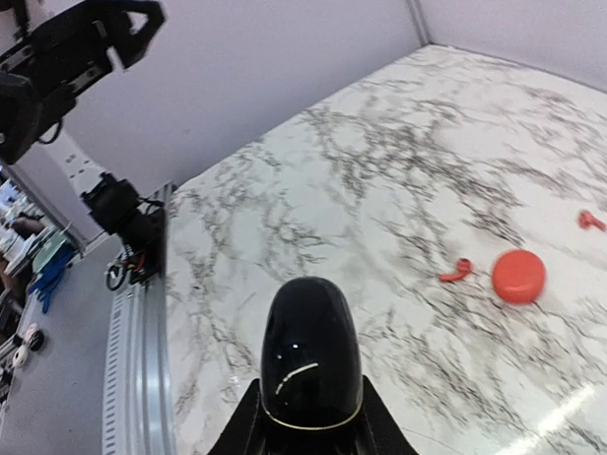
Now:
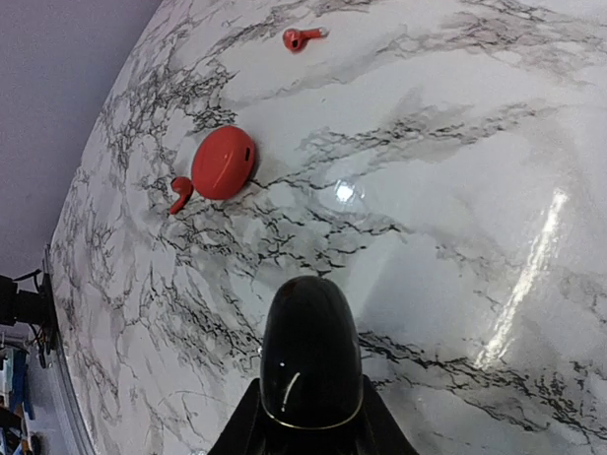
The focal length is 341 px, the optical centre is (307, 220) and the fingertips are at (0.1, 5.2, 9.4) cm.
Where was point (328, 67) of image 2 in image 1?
[603, 256]
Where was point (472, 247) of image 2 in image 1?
out of view
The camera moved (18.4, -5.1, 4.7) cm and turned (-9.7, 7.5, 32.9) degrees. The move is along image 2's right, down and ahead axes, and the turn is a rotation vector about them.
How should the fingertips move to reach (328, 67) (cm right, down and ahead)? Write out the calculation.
In image 1: (603, 256)
Lens distortion: too large to triangulate
Estimated depth ≈ 19.1 cm
Right of the camera ≈ 1.3 cm
Down from the camera ≈ -9.2 cm
Offset = (right, down, depth) - fingertips = (1.3, -9.2, 19.1) - (0.1, 5.2, 9.4) = (1.2, -14.4, 9.7) cm
Is that point where the fingertips would close? no
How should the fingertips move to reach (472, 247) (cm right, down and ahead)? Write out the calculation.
In image 1: out of view, so can't triangulate
Estimated depth ≈ 11.6 cm
Right of the camera ≈ 6.1 cm
Down from the camera ≈ 1.0 cm
Offset = (right, down, depth) - fingertips = (6.1, 1.0, 11.6) - (0.1, 5.2, 9.4) = (6.0, -4.2, 2.2) cm
Is that point where the fingertips would close? no
